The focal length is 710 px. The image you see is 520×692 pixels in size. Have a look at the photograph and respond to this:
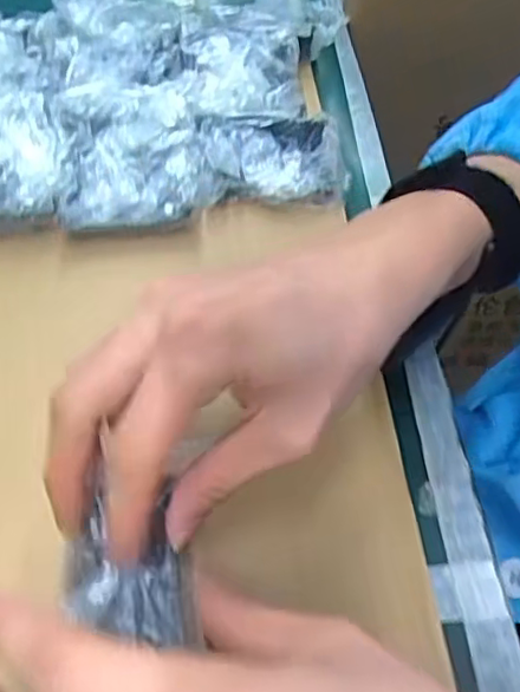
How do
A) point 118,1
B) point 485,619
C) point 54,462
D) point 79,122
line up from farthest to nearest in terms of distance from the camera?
point 118,1 → point 79,122 → point 485,619 → point 54,462

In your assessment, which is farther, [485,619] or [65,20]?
[65,20]

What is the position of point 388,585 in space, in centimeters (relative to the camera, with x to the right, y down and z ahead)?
(5.1, 9.5, 30.3)

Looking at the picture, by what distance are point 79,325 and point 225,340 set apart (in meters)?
0.17

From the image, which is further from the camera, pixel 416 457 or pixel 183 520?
pixel 416 457

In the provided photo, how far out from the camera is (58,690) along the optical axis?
195 millimetres

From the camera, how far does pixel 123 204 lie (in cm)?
37.4

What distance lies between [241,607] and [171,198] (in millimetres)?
212

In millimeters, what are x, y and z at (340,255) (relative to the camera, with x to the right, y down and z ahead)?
(30, -34, 266)

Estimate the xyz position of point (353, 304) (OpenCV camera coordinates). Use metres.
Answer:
(0.033, -0.015, 0.253)

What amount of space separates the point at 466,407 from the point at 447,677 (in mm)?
255

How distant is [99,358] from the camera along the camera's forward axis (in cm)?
25.0

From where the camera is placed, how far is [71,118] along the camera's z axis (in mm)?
403

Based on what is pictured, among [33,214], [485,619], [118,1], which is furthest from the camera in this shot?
[118,1]

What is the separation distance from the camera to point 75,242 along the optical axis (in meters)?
0.37

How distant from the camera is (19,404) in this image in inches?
14.77

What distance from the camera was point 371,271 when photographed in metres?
0.26

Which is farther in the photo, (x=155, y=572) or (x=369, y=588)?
(x=369, y=588)

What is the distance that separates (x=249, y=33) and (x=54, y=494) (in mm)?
325

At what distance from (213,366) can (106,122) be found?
0.24 metres

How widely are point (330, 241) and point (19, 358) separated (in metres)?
0.19

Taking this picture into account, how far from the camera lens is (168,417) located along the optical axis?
231mm

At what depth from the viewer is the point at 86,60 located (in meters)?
0.42
